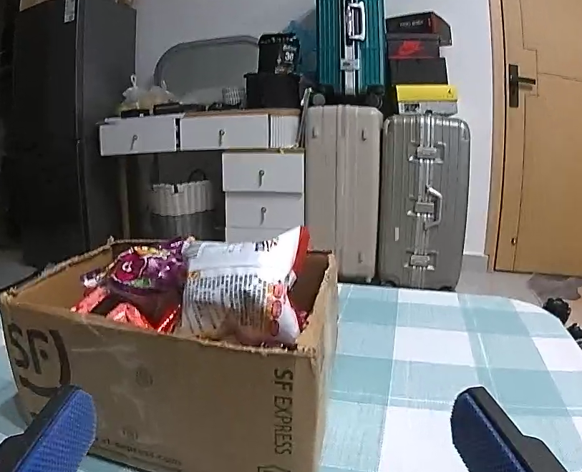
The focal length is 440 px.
Prompt: is the pale crinkled bag seen at (239, 290) behind the open cardboard box seen at (182, 390) depth-wise
[A] No
[B] Yes
Response: B

Prompt: how far is it the point at (71, 130) to the pale crinkled bag seen at (239, 290)
[A] 22.57 m
[B] 2.20 m
[C] 4.79 m
[D] 10.40 m
Response: B

Prompt: Measure how far the point at (281, 211) and the open cardboard box seen at (182, 390) are from each other.
[A] 1.77 m
[B] 3.06 m
Response: A

Prompt: what's the gap in depth from the point at (367, 442) to the point at (71, 130)
[A] 3.13 m
[B] 1.78 m
Response: B

Prompt: Estimate the camera's range to the point at (15, 79).
[A] 3.97 m
[B] 7.48 m
[C] 2.10 m
Response: C

Prompt: How far from the camera would you say the point at (356, 71) is?
[A] 1.21 m
[B] 0.81 m
[C] 1.82 m
Response: C

Prompt: what is distance of the point at (61, 311) to the camera
[A] 0.05 m
[B] 0.08 m
[C] 0.13 m
[D] 0.22 m
Response: D

Prompt: Could you estimate how far the point at (337, 98) is from the camera?
[A] 1.88 m
[B] 1.29 m
Response: A

